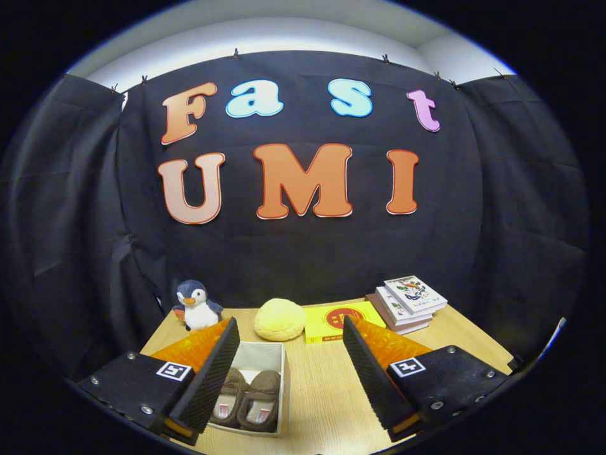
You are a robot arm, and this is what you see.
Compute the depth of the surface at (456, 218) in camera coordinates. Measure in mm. 825mm
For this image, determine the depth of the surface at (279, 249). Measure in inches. 31.2in
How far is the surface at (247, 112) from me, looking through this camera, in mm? 678mm
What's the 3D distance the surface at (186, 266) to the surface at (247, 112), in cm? 79.7cm
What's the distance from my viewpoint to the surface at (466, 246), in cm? 83.7cm
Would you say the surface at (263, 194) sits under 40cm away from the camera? No
